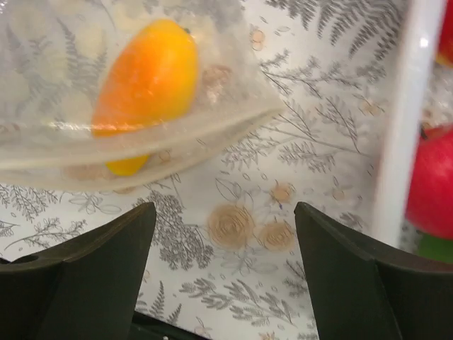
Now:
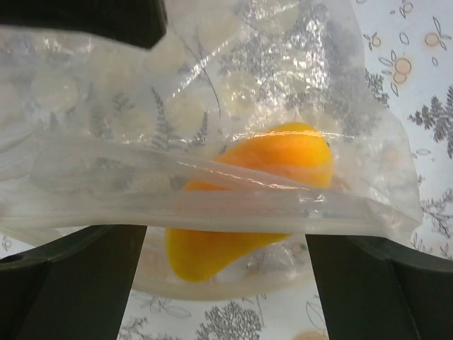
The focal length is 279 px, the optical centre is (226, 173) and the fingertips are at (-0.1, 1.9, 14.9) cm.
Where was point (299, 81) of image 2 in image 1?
out of view
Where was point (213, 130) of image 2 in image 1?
[111, 44]
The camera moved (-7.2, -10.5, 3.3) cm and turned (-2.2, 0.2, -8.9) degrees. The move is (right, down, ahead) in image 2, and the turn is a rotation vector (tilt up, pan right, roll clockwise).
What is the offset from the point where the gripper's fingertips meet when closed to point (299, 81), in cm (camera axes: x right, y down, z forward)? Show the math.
Match in image 1: out of view, so can't triangulate
Estimated depth: about 19.3 cm
Right of the camera = (x - centre x) * depth / focal length = (299 - 226) * 19.3 / 279 = 5.0 cm
Down from the camera = (y - centre y) * depth / focal length = (81 - 173) * 19.3 / 279 = -6.4 cm
Offset = (right, down, depth) - fingertips = (5.0, -6.4, 19.3) - (-0.1, 1.9, 14.9) = (5.1, -8.3, 4.4) cm
Is that point where the fingertips would close? no
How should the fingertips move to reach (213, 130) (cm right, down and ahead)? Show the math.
Match in image 1: (111, 44)
Lens distortion: small
Corrected for the turn = (111, 44) rotated by (2.2, -0.2, 8.9) degrees = (130, 14)
Disparity in y = 14 - 130 = -116 px
Pixels from centre = 14 - 173 = -159 px
Depth = (focal length * move down - pixels from centre * move ahead) / disparity = (279 * (-10.5) - (-159) * 3.3) / (-116) = (-2929.5 - (-524.7)) / (-116) = -2404.8 / (-116) = 20.7 cm
Right of the camera = (x - centre x) * depth / focal length = (213 - 226) * 20.7 / 279 = -1.0 cm
Down from the camera = (y - centre y) * depth / focal length = (130 - 173) * 20.7 / 279 = -3.2 cm
Offset = (right, down, depth) - fingertips = (-1.0, -3.2, 20.7) - (-0.1, 1.9, 14.9) = (-0.9, -5.1, 5.8) cm
Is that point where the fingertips would close? no
